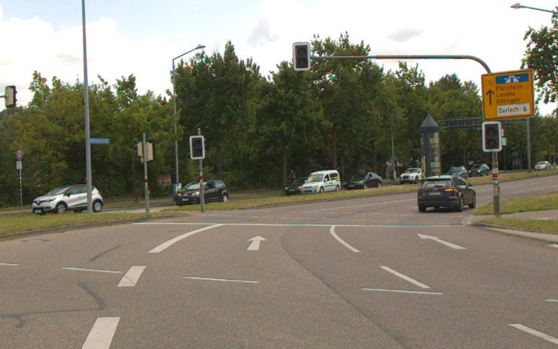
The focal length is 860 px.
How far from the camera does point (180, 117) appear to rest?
56361mm

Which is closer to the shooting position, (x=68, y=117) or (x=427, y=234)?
(x=427, y=234)

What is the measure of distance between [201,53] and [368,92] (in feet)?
66.3

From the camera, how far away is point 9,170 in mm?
55122

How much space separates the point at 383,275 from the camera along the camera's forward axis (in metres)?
13.1

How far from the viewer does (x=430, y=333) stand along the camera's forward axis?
8.24 m

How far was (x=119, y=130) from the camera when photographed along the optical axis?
57.5 m

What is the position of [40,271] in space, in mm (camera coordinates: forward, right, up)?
(14591, -4046, -1562)

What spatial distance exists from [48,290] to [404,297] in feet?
16.1

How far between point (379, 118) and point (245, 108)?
1775 cm

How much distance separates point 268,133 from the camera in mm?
70516

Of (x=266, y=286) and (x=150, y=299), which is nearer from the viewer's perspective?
(x=150, y=299)

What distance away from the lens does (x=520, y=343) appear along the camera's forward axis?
7.66m

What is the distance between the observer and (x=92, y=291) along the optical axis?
1193 cm

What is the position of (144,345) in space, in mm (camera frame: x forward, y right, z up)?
(7818, -1222, -1476)

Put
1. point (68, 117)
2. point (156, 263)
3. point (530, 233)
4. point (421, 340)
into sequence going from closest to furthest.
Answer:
point (421, 340) → point (156, 263) → point (530, 233) → point (68, 117)

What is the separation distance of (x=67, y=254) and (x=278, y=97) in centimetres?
5396

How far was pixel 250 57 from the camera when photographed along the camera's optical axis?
6372 cm

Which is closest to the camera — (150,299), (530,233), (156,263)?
(150,299)

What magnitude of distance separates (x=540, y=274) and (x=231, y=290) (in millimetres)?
4656

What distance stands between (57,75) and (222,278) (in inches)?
1774

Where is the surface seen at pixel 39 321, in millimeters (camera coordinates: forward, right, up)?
(9316, -2595, -1513)
